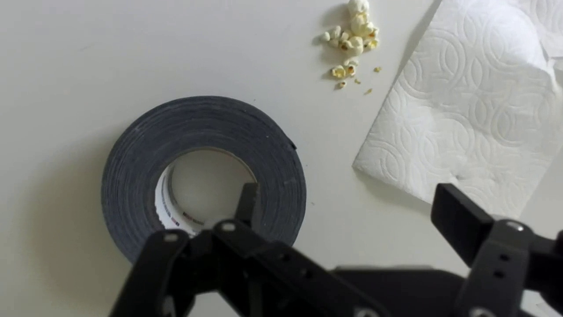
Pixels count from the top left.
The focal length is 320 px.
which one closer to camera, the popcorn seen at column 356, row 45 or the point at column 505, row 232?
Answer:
point at column 505, row 232
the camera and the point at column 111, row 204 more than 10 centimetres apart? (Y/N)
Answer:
Y
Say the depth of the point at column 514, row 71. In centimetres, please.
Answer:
28.1
